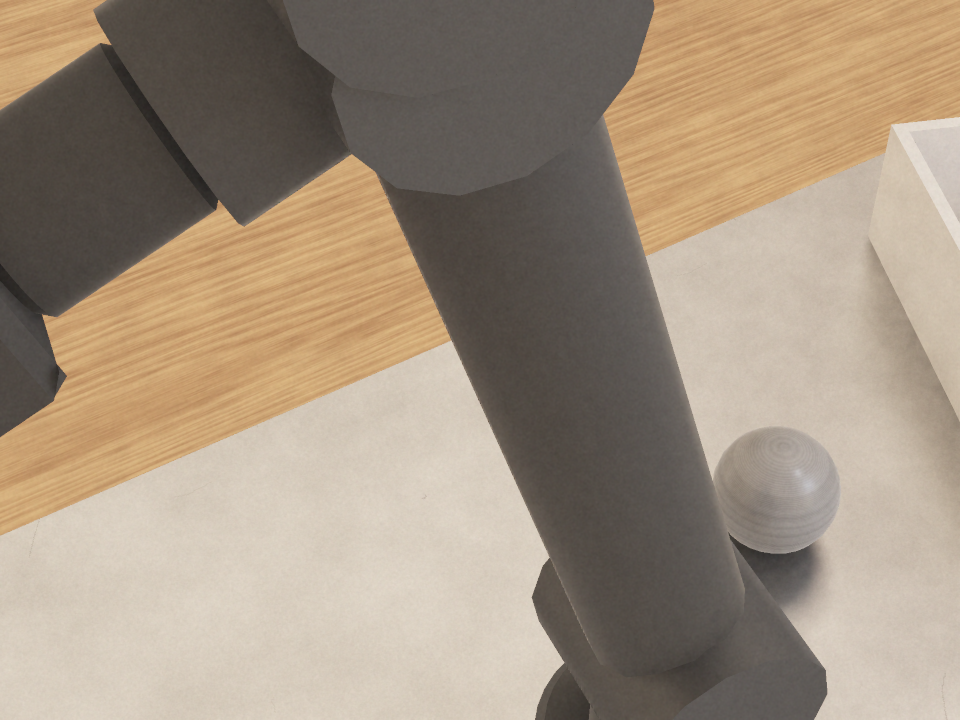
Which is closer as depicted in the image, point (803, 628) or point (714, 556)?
point (714, 556)

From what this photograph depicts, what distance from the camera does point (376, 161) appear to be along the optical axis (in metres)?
0.415

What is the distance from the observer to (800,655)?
656 mm

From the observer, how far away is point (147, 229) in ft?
1.388

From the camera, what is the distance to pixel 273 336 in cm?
224.7

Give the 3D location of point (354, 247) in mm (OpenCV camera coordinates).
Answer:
(-159, -142, 2361)

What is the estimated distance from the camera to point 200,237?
7.780 ft

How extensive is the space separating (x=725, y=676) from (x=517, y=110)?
283mm

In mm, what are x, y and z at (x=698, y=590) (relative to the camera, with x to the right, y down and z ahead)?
(73, 77, 621)

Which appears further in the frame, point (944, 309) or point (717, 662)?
point (944, 309)

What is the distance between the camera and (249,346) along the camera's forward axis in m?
2.234

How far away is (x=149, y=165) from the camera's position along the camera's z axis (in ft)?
1.358

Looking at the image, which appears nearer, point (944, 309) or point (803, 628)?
point (803, 628)

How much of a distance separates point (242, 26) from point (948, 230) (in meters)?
0.555

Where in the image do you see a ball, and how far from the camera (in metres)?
(777, 489), 0.805 metres

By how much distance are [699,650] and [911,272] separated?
1.177ft

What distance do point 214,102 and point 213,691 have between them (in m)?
0.433

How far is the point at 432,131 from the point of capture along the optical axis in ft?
1.365
